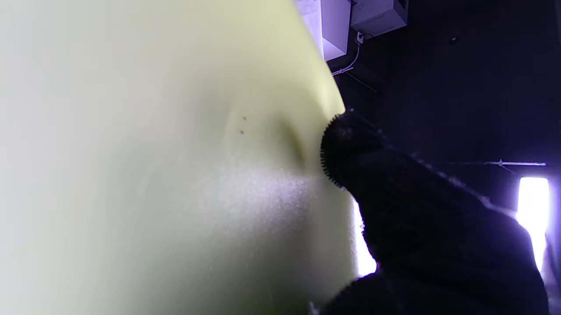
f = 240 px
camera depth of the surface at (542, 58) ... 5 feet.
viewer distance to the surface at (497, 178) ... 5 feet.
camera depth of the surface at (509, 29) ... 5 feet.
the surface at (513, 139) distance from viewpoint ... 5 feet.
the surface at (431, 109) distance from viewpoint ... 7 feet.
distance the surface at (431, 109) to the surface at (509, 29) ... 2 feet.
camera-to-surface at (371, 60) distance ... 7 feet.
distance the surface at (497, 178) to the surface at (542, 58) ... 3 feet.
